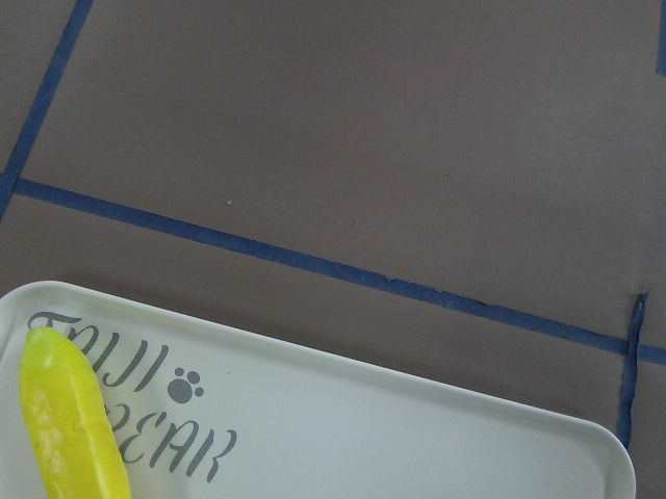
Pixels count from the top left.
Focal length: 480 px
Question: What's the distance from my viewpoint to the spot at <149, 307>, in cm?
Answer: 27.4

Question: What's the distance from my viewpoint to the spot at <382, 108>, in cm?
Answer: 32.6

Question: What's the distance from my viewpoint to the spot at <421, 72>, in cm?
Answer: 33.5

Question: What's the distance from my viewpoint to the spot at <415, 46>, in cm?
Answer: 33.8

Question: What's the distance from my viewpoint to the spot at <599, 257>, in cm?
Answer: 32.3

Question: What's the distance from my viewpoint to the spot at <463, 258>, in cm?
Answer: 31.2

